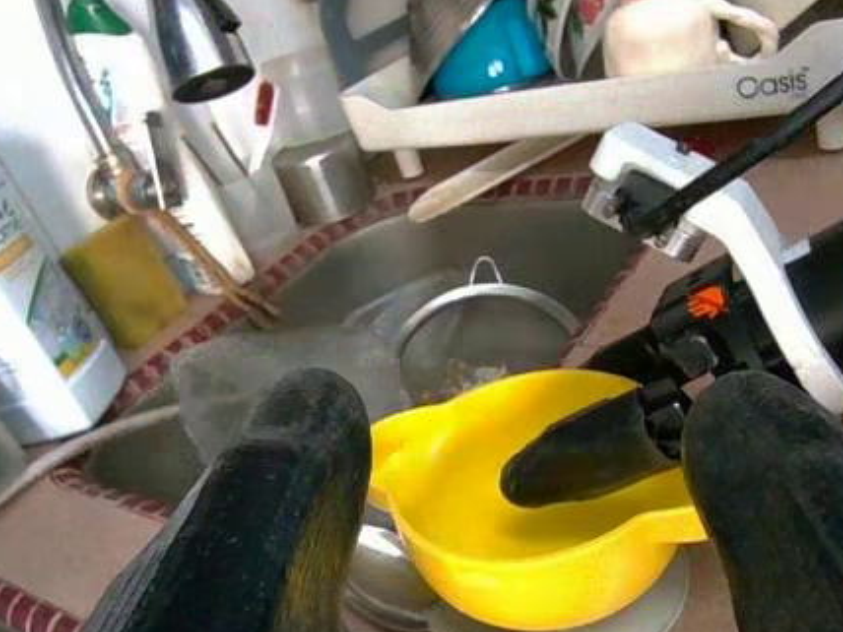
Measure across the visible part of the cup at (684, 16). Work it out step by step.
Physical size ≈ 10.8 cm
Edges: (607, 20), (756, 13)
Size in the image = √((756 − 607)² + (20 − 13)²) = 149 px
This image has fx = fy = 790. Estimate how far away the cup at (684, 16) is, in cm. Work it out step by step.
Distance from the camera = focal length × physical size ÷ size in the image = 790 × 10.8 ÷ 149 = 57.3 cm
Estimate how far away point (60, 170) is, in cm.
61.2
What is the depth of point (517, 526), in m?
0.302
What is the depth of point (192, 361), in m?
0.583
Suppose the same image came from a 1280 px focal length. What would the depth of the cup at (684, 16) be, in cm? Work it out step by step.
Distance from the camera = focal length × physical size ÷ size in the image = 1280 × 10.8 ÷ 149 = 92.8 cm
